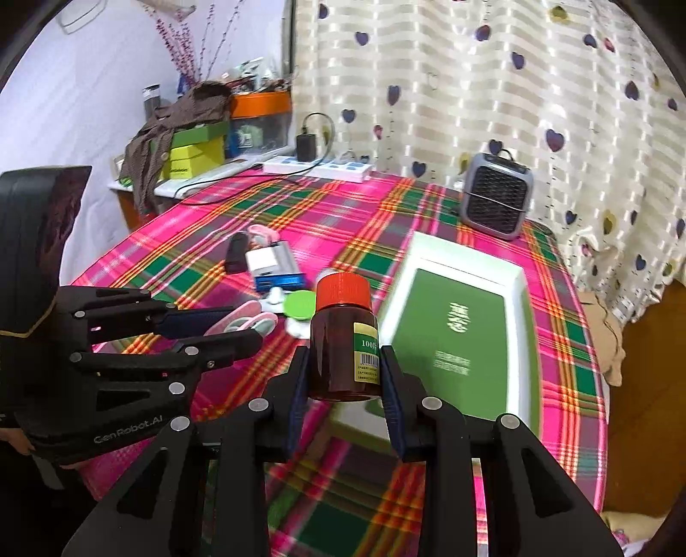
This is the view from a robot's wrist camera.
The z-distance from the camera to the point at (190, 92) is 50.3 cm.
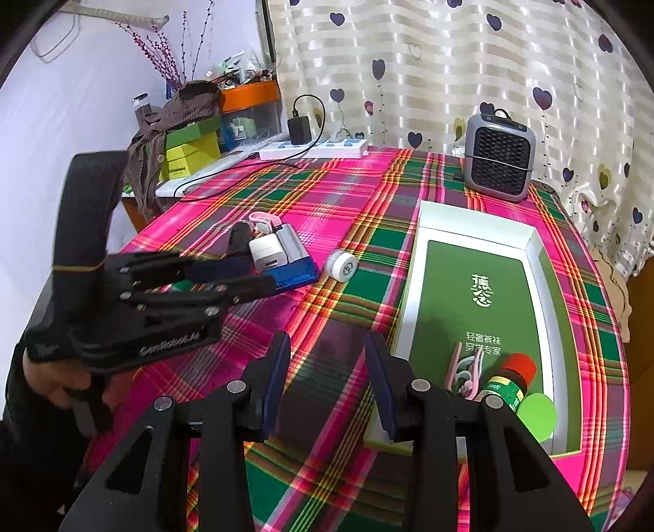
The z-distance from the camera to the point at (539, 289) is 18.5 cm.
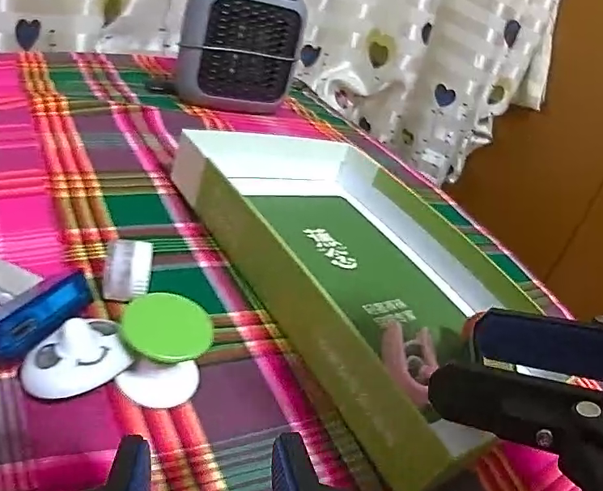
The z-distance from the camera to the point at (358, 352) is 19.3 cm.
